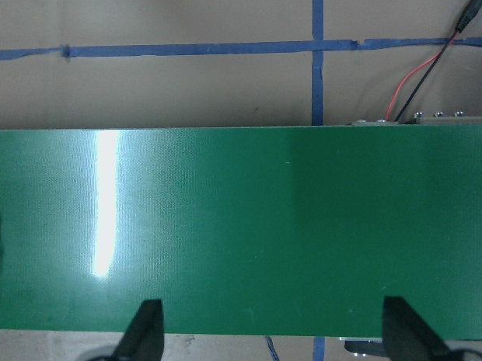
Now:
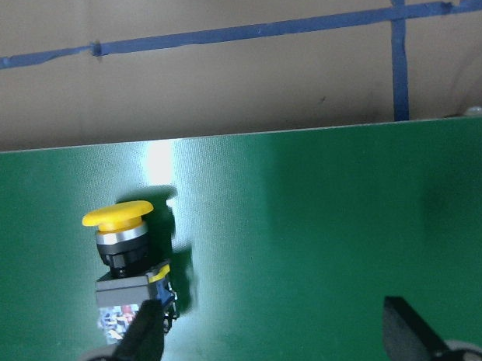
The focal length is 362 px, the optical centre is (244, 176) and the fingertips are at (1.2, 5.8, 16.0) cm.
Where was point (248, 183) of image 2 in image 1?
[199, 170]
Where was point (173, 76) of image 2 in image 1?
[133, 80]
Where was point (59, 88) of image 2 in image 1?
[28, 82]
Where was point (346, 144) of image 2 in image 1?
[278, 140]
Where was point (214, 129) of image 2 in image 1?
[168, 127]
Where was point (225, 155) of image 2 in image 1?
[176, 145]
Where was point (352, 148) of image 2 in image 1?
[283, 145]
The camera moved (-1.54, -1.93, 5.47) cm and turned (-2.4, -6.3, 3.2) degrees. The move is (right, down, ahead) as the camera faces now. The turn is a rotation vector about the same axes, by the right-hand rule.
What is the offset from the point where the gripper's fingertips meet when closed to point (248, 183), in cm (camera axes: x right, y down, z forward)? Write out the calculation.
In image 1: (199, 170)
Lens distortion: small
With the camera's turn undone = (199, 170) rotated by (2.4, 6.3, -3.2) degrees = (238, 156)
Shift in y = 156 - 183 = -27 px
Pixels from centre = 156 - 176 = -20 px
Depth = (focal length * move down - pixels from centre * move ahead) / shift = (362 * (-1.93) - (-20) * 5.47) / (-27) = (-698.66 - (-109.4)) / (-27) = -589.26 / (-27) = 21.8 cm
Right of the camera = (x - centre x) * depth / focal length = (248 - 244) * 21.8 / 362 = 0.2 cm
Down from the camera = (y - centre y) * depth / focal length = (183 - 176) * 21.8 / 362 = 0.4 cm
Offset = (right, down, depth) - fingertips = (0.2, 0.4, 21.8) - (1.2, 5.8, 16.0) = (-1.0, -5.4, 5.8) cm
Would the fingertips close on that exact spot? no
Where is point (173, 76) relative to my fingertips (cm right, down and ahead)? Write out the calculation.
In image 1: (133, 80)
Lens distortion: small
With the camera's turn undone = (133, 80) rotated by (2.4, 6.3, -3.2) degrees = (169, 72)
Shift in x = 169 - 173 = -4 px, too small to triangulate
Depth ≈ 29.0 cm
Right of the camera = (x - centre x) * depth / focal length = (173 - 244) * 29.0 / 362 = -5.7 cm
Down from the camera = (y - centre y) * depth / focal length = (76 - 176) * 29.0 / 362 = -8.0 cm
Offset = (right, down, depth) - fingertips = (-5.7, -8.0, 29.0) - (1.2, 5.8, 16.0) = (-6.9, -13.8, 13.0) cm
Would the fingertips close on that exact spot? no
